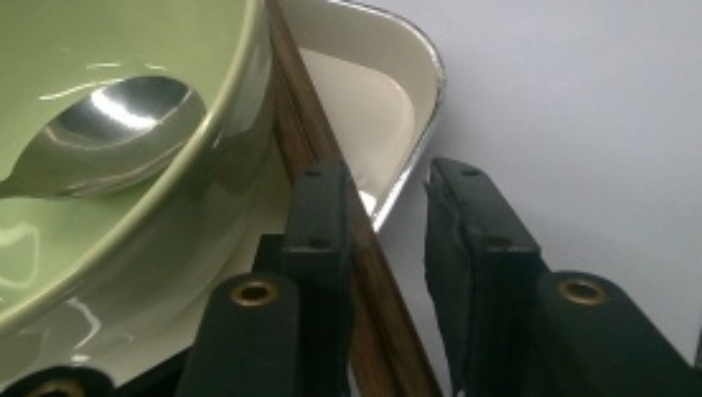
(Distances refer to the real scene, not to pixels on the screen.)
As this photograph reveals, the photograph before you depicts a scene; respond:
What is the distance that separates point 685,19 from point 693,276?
0.261 ft

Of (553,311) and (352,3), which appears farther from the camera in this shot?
(352,3)

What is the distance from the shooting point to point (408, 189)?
14.9 centimetres

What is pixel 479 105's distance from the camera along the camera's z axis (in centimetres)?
15.8

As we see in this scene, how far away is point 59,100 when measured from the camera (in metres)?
0.159

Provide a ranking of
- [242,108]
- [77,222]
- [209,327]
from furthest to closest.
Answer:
[77,222]
[242,108]
[209,327]

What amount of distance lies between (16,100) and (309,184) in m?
0.111

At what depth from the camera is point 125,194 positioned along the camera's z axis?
0.144 meters

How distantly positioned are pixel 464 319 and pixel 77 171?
0.343 feet

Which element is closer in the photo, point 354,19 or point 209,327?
point 209,327

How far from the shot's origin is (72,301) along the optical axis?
0.258 feet

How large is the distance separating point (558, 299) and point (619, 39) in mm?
121

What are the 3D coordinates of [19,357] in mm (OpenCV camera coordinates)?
(-51, 24, 85)

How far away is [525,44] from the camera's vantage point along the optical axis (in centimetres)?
16.5

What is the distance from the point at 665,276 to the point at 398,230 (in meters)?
0.063

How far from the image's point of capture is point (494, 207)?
0.282ft

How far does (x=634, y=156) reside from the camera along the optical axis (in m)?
0.144

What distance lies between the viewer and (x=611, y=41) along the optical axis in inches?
6.32

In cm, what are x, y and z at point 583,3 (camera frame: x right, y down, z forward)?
(7.2, -6.0, 16.9)

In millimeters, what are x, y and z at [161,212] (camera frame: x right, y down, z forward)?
(-27, 2, 80)

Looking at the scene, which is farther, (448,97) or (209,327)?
(448,97)

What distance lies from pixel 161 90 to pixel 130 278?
79mm

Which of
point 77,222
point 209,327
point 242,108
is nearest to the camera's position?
point 209,327
